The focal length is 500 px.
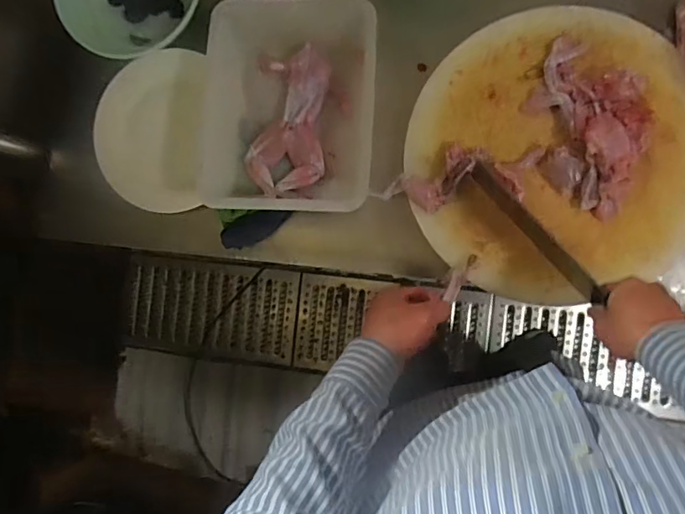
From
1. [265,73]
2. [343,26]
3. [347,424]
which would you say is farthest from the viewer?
[265,73]

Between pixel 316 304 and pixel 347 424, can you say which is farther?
pixel 316 304

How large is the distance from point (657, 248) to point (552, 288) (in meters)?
0.142

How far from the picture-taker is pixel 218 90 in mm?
687

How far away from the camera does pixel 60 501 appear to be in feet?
4.913

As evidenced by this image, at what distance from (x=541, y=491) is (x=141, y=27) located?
80.7 centimetres

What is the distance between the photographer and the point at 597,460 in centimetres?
31.5

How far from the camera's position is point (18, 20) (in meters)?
1.061

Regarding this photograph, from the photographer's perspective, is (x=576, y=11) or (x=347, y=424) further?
(x=576, y=11)

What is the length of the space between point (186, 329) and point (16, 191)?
618 millimetres

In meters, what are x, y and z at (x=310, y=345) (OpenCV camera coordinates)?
(-0.096, 0.266, 1.495)

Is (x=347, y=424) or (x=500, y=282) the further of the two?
(x=500, y=282)

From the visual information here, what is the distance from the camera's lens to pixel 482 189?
2.158 feet

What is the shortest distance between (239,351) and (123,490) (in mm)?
609

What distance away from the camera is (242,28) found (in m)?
0.686

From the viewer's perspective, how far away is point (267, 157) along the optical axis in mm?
715

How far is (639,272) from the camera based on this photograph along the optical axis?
62.6cm

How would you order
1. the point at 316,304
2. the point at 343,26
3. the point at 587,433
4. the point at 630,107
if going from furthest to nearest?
the point at 316,304
the point at 343,26
the point at 630,107
the point at 587,433

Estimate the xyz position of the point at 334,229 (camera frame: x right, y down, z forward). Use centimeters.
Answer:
(-1.2, -4.1, 74.0)

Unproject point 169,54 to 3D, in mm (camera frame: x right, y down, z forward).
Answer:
(-253, -296, 743)

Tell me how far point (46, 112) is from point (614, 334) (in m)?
1.220

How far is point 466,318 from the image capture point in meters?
1.415

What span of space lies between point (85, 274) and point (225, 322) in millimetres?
463
